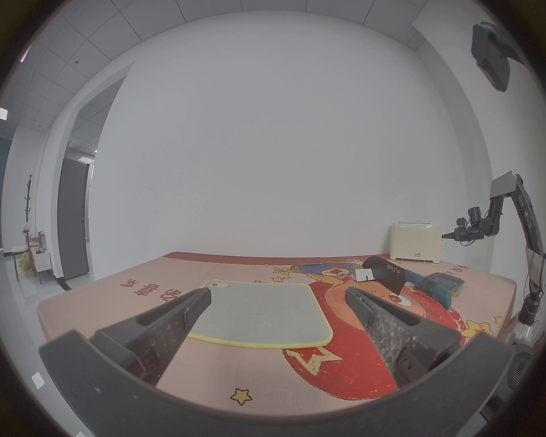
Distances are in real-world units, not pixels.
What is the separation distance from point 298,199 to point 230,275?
399 mm

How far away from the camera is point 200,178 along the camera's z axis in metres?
0.61

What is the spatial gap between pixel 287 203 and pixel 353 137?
18.47 inches

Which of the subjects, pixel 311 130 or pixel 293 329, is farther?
pixel 311 130

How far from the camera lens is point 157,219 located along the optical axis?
610mm

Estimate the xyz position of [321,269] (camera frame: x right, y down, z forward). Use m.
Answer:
(0.160, 0.172, 0.475)

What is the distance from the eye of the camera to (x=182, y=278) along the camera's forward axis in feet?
1.15

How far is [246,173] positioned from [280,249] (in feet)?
1.17

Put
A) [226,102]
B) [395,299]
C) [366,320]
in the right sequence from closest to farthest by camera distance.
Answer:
1. [366,320]
2. [395,299]
3. [226,102]

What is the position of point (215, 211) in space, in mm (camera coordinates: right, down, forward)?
(-252, -29, 616)

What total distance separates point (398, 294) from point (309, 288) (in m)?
0.21

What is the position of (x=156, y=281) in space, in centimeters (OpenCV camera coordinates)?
(-30.7, 16.5, 30.5)

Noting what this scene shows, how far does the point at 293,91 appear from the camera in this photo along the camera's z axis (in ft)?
1.99

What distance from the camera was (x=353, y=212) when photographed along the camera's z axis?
0.62 metres

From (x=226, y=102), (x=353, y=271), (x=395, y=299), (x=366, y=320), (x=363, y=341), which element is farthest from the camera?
(x=226, y=102)

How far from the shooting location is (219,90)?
0.60m

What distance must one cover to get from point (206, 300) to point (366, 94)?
3.544ft

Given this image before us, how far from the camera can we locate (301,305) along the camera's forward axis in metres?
0.26

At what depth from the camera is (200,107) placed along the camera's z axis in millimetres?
604

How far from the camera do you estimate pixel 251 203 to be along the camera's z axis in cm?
61.8

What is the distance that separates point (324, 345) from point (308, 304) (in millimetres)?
105

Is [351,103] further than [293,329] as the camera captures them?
Yes
